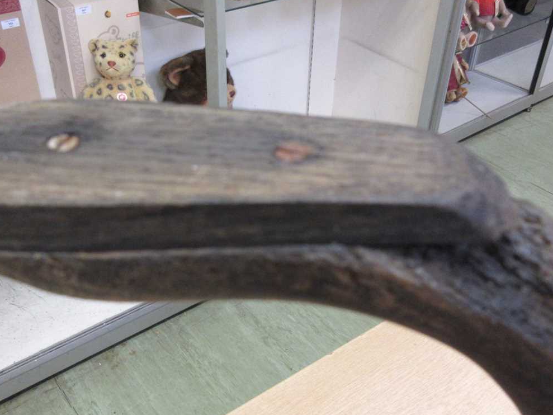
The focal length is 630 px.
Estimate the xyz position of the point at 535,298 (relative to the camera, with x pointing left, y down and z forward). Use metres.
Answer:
(-0.12, 0.04, 0.29)

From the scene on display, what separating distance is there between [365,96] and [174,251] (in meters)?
1.93

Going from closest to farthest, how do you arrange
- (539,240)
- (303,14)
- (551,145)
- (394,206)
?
(394,206) < (539,240) < (303,14) < (551,145)

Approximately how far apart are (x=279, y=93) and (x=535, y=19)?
136 cm

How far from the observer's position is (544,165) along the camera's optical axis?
236 centimetres

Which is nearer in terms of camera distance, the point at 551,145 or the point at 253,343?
the point at 253,343

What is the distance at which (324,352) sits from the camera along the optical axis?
1.55m

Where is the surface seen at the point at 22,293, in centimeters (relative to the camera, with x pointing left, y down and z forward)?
(66, 22, 161)

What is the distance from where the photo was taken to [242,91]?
1.99 metres

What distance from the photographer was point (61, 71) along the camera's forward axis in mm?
1448

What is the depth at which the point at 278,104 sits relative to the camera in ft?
6.92

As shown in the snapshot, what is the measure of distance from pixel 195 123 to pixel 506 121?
2580 mm

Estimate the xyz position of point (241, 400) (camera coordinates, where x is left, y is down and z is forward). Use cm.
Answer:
(8, 45, 143)

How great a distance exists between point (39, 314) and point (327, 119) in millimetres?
1428

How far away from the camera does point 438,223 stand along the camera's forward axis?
0.80 ft

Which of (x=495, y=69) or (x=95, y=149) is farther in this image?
(x=495, y=69)

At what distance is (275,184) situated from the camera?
0.24 metres

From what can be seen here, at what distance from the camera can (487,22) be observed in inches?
94.3

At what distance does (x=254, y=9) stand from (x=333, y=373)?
4.18ft

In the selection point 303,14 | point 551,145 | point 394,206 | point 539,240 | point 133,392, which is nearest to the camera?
point 394,206

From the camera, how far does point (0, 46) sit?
1.28 m

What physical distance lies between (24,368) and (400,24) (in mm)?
1406

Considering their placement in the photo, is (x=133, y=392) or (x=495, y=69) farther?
(x=495, y=69)
